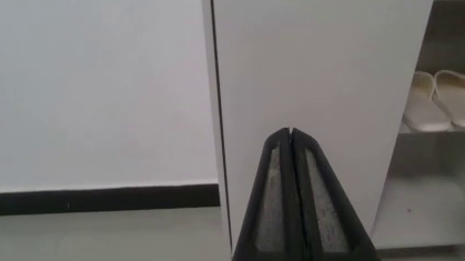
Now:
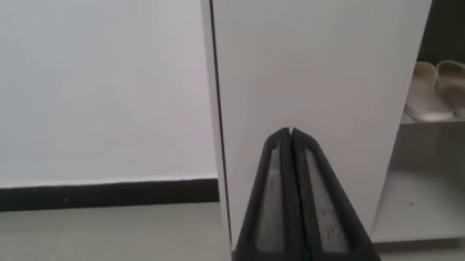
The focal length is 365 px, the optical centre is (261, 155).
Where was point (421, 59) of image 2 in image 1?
[419, 69]
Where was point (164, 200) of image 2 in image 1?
[165, 205]
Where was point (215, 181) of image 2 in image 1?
[216, 185]
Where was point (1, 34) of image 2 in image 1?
[6, 43]
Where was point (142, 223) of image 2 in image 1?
[143, 228]
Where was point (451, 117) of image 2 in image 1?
[448, 127]
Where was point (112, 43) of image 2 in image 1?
[115, 52]
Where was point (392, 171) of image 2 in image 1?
[391, 177]
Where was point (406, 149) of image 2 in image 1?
[405, 156]
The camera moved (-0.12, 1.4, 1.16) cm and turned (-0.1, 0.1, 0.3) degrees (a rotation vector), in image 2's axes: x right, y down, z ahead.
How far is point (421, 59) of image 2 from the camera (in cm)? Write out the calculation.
In image 1: (419, 69)
Lens distortion: small
Corrected for the turn = (419, 69) rotated by (0.1, -0.1, -0.3) degrees = (418, 68)
Shift in y = 68 − 59 = 9 px, too small to triangulate
Depth ≈ 84.7 cm
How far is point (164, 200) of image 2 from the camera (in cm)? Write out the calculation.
In image 1: (165, 205)
Lens distortion: small
Corrected for the turn = (165, 205) rotated by (0.1, -0.1, -0.3) degrees = (165, 205)
Shift in y = 205 − 200 = 5 px, too small to triangulate
Depth ≈ 102.8 cm
